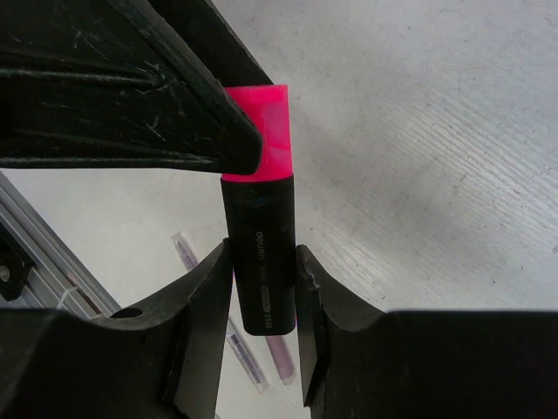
The spot at pixel [501, 150] sits 0.20 meters from the camera.
The spot at pixel [153, 65] sits 0.09 meters from the camera.
The spot at pixel [119, 249] sits 0.34 meters from the camera.
The spot at pixel [219, 301] sits 0.12 meters from the camera.
